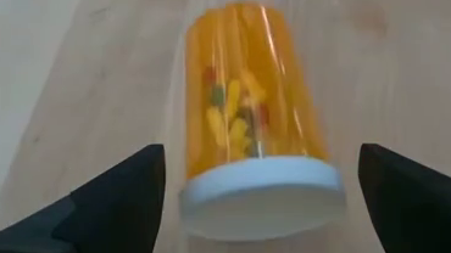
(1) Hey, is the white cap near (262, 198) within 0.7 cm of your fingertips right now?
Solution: Nope
